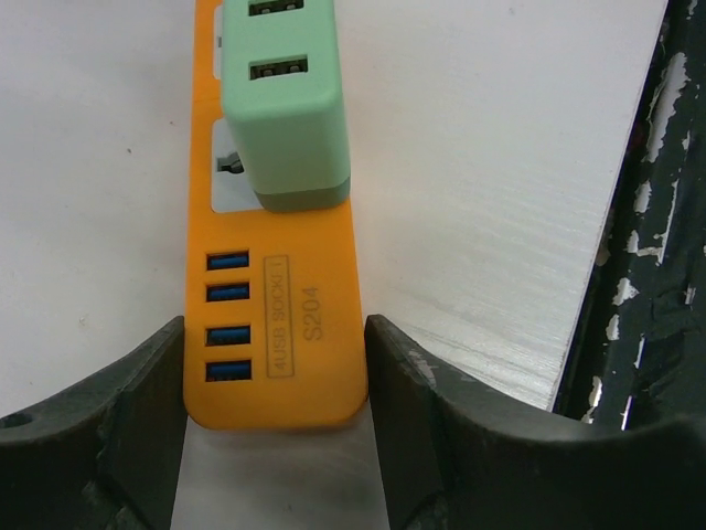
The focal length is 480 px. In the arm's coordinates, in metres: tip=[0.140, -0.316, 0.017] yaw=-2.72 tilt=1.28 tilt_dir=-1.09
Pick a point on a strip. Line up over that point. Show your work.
Strip: pixel (329, 370)
Spot straight below the gripper: (281, 326)
Error right in the image ≈ 0.016 m
Error up in the image ≈ -0.018 m
Image right, in the arm's axes = (cos(yaw), sin(yaw)) = (cos(-2.72), sin(-2.72)) = (-0.912, -0.409)
Image up, in the arm's axes = (-sin(yaw), cos(yaw)) = (0.409, -0.912)
Move = error right · image right + error up · image up = 0.016 · (-0.912, -0.409) + (-0.018) · (0.409, -0.912) = (-0.022, 0.010) m
Target = tip + move = (0.140, -0.316) + (-0.022, 0.010) = (0.118, -0.306) m
Distance to move = √((-0.022)² + 0.010²) = 0.024 m
Lined up to begin with (within 0.02 m)? 0.024 ≥ 0.02, so no
